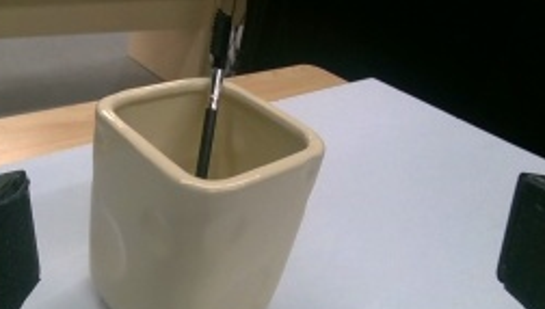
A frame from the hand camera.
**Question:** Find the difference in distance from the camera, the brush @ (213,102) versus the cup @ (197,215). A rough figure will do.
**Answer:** 6 centimeters

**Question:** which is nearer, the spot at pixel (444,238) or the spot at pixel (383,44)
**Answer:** the spot at pixel (444,238)

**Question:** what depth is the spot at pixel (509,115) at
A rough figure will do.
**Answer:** 119 centimeters

